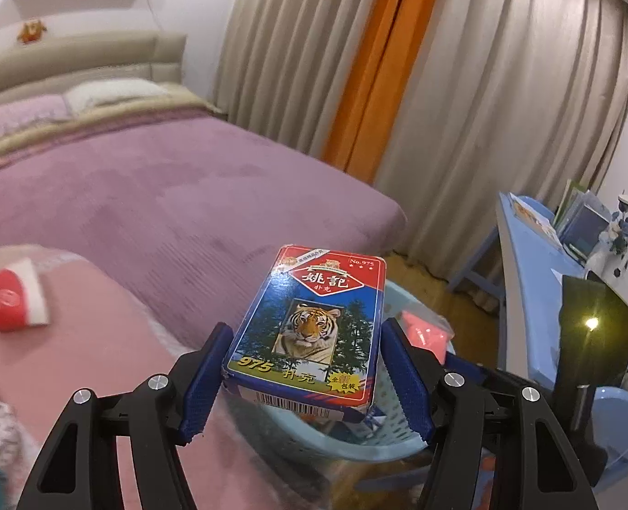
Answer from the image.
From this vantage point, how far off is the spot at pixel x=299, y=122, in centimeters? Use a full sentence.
Seen from the camera, the spot at pixel x=299, y=122 lies at a depth of 187.2 cm.
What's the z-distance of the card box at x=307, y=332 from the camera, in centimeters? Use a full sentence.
The camera is separated from the card box at x=307, y=332 by 11.2 cm.
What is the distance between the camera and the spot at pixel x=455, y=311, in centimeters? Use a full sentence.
The camera is separated from the spot at pixel x=455, y=311 by 156.6 cm.
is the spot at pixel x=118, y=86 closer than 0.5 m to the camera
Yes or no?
No
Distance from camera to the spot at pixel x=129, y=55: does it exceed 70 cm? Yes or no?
Yes
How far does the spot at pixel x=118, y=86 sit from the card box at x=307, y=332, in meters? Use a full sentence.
distance from the card box at x=307, y=332 to the spot at pixel x=118, y=86 is roughly 1.827 m
